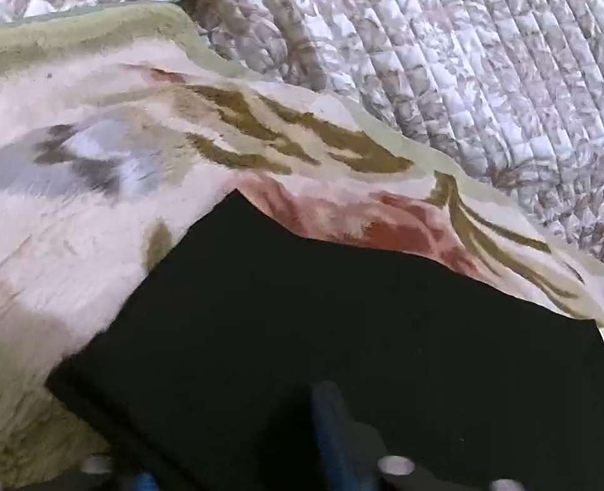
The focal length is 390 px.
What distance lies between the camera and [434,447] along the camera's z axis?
0.13 m

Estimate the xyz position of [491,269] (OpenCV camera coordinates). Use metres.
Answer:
(0.164, 0.016, 0.302)

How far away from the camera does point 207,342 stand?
0.12 metres

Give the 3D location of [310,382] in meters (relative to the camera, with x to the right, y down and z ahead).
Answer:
(0.004, 0.048, 0.129)

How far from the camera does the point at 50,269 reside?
10.6 cm

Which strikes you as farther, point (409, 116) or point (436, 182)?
point (409, 116)

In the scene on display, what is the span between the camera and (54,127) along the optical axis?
6.87 inches

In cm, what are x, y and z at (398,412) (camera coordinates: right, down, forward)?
(3.8, 6.2, 13.4)

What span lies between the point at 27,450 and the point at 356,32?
1.647 feet

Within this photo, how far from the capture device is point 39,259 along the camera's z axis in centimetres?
10.5

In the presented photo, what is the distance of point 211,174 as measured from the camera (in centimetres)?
19.7

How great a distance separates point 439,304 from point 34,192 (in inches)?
7.87

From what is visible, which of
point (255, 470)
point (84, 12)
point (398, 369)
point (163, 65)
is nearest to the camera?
point (255, 470)

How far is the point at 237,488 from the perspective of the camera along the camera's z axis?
8.8 cm

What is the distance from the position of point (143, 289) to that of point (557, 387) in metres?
0.23

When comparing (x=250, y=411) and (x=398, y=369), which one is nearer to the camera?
(x=250, y=411)

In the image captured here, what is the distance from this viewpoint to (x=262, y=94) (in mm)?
286

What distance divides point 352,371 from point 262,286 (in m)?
0.05

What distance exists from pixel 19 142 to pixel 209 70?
26.3cm

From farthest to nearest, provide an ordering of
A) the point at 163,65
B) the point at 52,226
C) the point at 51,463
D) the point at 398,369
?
the point at 163,65 > the point at 398,369 > the point at 52,226 > the point at 51,463

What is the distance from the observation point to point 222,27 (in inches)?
17.12

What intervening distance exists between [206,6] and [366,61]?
0.703 ft

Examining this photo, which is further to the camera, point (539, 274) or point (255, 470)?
point (539, 274)
